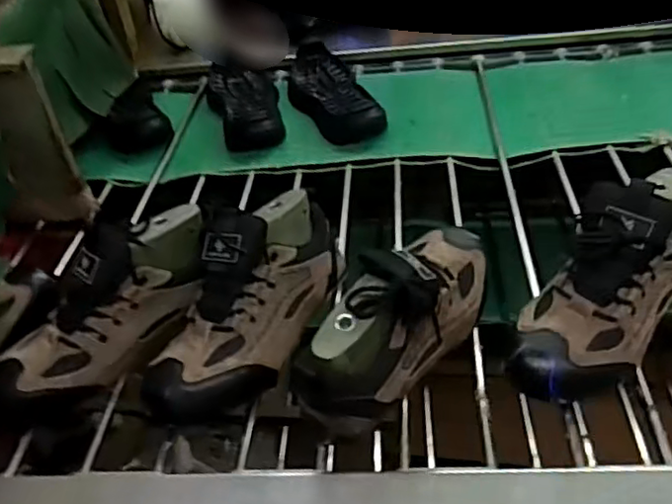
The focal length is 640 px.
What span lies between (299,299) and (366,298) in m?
0.127

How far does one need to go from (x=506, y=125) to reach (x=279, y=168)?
34.9 cm

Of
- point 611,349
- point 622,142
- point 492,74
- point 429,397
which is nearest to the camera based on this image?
point 611,349

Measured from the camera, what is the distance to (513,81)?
3.430 ft

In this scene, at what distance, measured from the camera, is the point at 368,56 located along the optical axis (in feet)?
3.715

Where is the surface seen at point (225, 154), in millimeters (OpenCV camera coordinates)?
(-168, -148, 968)

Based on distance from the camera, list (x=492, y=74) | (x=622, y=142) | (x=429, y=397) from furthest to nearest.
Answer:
(x=492, y=74)
(x=429, y=397)
(x=622, y=142)

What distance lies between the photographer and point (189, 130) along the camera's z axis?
3.363 ft

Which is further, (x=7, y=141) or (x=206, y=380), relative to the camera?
(x=7, y=141)

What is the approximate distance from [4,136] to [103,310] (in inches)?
12.10

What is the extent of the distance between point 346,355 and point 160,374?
0.583ft

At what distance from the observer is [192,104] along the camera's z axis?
1.097 m

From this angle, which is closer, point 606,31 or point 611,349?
point 611,349

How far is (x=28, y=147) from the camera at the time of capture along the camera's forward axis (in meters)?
0.769

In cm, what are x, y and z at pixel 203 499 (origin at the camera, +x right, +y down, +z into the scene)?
(-10.3, 19.2, 49.5)

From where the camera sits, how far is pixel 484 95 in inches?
40.49

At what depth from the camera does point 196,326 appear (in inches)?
23.08

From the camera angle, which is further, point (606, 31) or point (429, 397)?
point (606, 31)

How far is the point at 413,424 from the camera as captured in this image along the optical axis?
3.056ft

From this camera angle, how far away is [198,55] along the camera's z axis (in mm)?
1160

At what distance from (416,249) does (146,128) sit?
0.520 metres

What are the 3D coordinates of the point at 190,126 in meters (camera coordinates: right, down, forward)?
(-0.237, -0.205, 1.037)

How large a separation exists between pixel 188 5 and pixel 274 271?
2.393 feet
